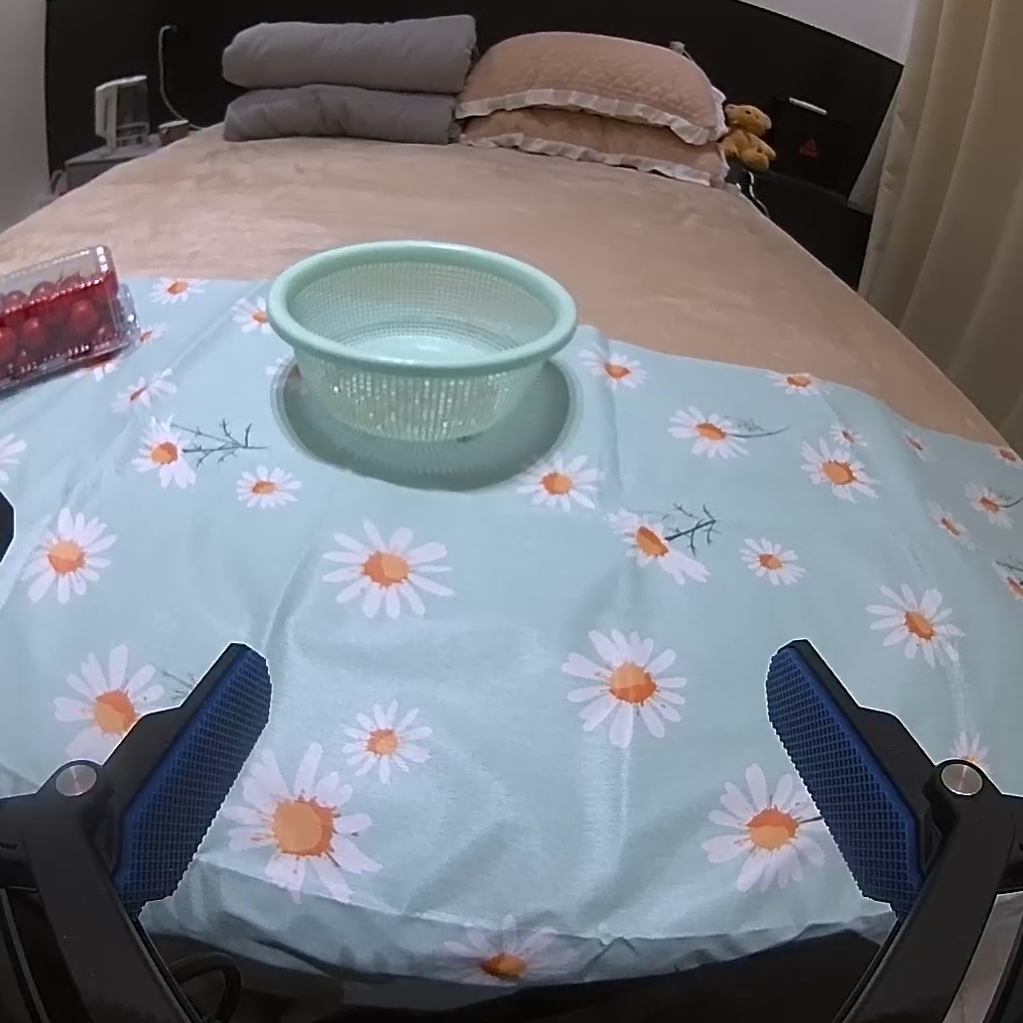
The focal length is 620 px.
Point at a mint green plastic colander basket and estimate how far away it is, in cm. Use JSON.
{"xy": [413, 339], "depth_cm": 50.6}
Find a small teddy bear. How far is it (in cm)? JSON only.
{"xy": [744, 143], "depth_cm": 154.9}
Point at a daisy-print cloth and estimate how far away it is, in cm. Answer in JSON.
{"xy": [520, 762], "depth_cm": 24.4}
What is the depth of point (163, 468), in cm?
34.3
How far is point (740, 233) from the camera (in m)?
1.012
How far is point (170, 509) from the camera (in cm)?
32.0
